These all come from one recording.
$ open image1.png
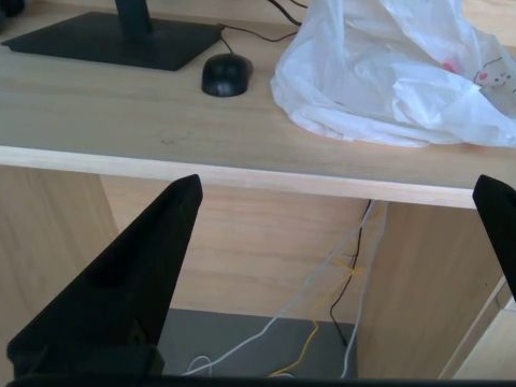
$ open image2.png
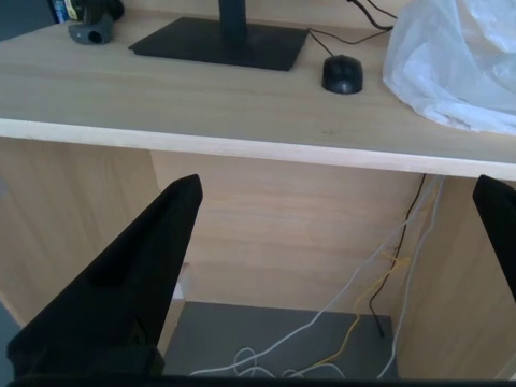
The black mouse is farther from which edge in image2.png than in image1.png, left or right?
left
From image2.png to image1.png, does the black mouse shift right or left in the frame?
left
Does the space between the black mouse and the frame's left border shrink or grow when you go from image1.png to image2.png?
grow
